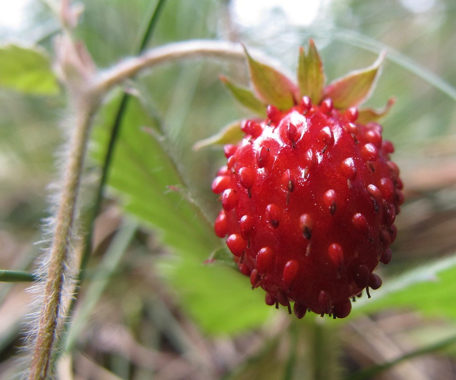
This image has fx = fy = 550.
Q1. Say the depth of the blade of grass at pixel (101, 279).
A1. Around 52 mm.

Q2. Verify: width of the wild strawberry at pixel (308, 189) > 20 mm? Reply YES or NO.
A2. NO.

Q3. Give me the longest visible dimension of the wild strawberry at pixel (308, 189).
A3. Around 14 mm.

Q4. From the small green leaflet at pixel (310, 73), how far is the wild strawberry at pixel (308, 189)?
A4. Around 9 mm.

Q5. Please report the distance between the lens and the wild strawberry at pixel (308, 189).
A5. Around 28 mm.

